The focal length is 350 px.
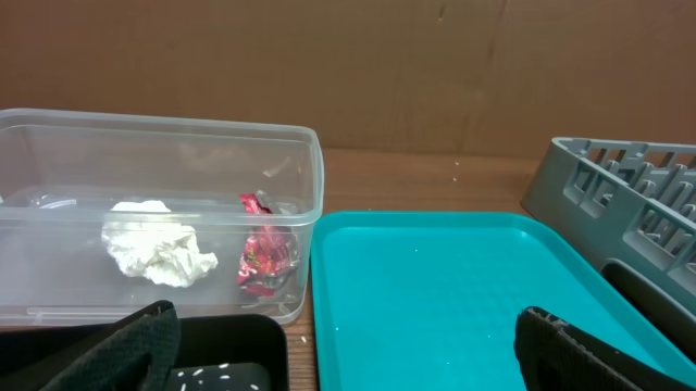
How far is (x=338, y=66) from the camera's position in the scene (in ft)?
1.82

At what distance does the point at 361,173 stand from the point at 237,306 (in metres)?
0.32

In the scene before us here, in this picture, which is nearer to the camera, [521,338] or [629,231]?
[521,338]

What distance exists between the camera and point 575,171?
0.44 metres

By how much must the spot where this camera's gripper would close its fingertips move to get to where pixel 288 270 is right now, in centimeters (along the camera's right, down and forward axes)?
(-4.6, 2.5, 18.2)

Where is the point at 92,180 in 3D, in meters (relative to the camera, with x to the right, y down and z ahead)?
(-0.289, -0.018, 0.394)

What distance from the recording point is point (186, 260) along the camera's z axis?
0.29 meters

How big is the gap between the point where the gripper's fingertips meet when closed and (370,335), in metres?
0.21

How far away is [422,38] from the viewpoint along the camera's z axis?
0.55 m

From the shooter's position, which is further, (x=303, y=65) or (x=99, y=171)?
(x=303, y=65)

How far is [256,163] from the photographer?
0.40 meters

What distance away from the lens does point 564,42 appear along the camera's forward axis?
0.58m

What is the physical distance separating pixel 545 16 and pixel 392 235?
44.2 cm

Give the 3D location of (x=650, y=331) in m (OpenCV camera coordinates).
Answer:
(0.272, 0.122, 0.315)

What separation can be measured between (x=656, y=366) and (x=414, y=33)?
0.49 meters

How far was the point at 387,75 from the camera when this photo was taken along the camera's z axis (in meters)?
0.57

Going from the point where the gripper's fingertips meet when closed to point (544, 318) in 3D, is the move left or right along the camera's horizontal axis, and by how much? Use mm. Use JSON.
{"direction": "right", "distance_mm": 48}

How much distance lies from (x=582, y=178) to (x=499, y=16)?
285 mm

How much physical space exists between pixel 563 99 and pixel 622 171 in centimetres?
17.6

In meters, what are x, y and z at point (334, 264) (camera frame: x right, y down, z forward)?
(-0.015, 0.070, 0.363)

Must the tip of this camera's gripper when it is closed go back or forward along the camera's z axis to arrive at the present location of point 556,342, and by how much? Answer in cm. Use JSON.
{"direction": "back", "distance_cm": 1.7}

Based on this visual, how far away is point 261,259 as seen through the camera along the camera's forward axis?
0.27 meters

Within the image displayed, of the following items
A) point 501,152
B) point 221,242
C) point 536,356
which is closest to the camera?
point 536,356

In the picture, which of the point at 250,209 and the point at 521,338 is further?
the point at 250,209

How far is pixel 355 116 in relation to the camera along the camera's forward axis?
60.1 cm

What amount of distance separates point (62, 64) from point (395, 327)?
59.3 centimetres

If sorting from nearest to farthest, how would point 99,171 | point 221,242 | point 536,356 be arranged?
point 536,356 < point 221,242 < point 99,171
